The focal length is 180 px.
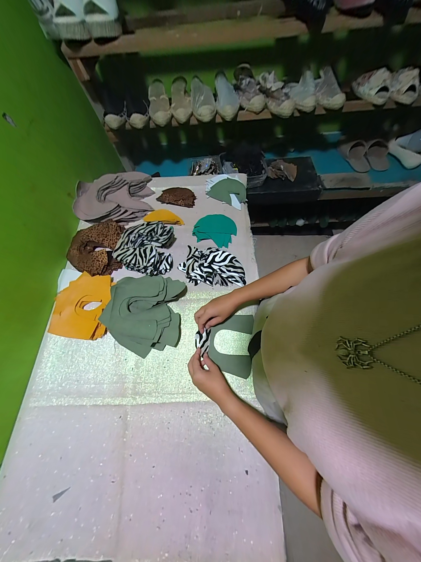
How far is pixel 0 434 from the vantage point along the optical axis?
0.41 meters

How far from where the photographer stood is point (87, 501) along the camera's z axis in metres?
0.38

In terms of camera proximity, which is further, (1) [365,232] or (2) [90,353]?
(2) [90,353]

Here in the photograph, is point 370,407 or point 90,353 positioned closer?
point 370,407

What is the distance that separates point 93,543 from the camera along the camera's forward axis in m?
0.36

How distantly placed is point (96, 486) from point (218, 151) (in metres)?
1.42

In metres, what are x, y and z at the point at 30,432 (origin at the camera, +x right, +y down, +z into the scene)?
(-0.430, 0.361, 0.427)

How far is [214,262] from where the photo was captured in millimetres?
524

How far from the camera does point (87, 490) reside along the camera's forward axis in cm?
38.3

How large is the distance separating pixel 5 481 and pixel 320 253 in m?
0.83

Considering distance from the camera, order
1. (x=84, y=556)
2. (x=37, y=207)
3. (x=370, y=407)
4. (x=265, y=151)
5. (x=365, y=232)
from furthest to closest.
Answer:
(x=265, y=151) > (x=37, y=207) > (x=84, y=556) > (x=365, y=232) > (x=370, y=407)

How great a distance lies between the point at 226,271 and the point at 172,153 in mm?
900

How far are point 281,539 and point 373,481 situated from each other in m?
0.40

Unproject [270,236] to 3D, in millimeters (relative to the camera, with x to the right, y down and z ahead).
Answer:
(491, -362, 1473)

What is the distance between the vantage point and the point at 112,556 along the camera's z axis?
0.35m

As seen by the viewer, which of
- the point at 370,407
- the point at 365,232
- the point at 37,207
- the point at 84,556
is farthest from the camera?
the point at 37,207

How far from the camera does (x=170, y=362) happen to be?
476mm

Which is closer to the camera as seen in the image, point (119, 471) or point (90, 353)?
point (119, 471)

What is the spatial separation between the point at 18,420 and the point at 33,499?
6.46 inches

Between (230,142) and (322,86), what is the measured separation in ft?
1.56

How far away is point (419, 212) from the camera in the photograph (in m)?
0.17

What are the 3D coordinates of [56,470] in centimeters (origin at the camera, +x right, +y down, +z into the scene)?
(-34.4, 42.2, 39.9)

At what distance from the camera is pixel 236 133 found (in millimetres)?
953
